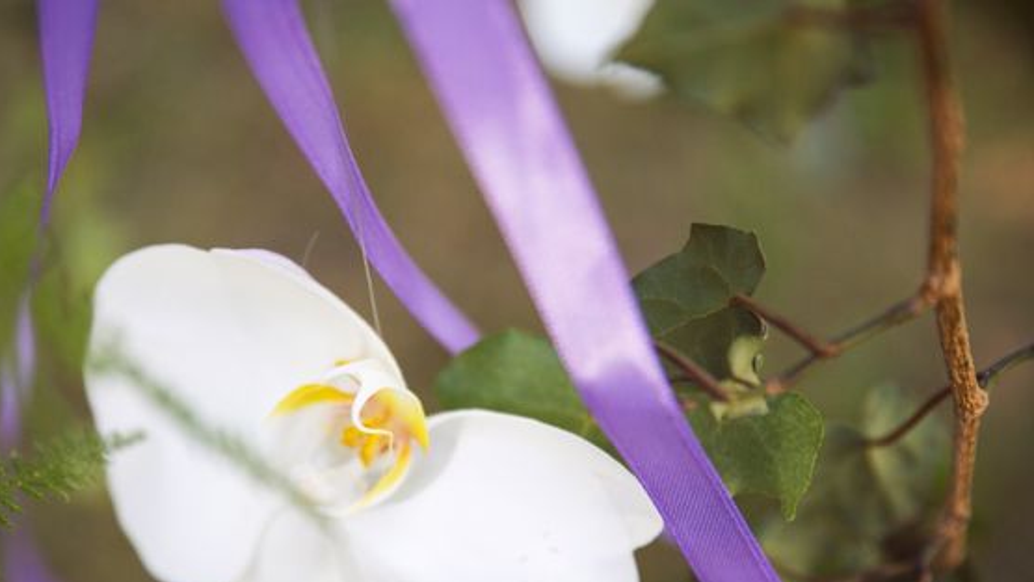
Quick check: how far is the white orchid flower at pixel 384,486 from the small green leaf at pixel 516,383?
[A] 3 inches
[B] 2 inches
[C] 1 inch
[C] 1 inch
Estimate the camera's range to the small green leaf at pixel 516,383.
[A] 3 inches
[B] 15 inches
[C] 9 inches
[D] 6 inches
[C] 9 inches
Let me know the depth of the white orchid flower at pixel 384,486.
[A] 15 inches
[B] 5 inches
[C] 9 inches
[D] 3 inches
[C] 9 inches
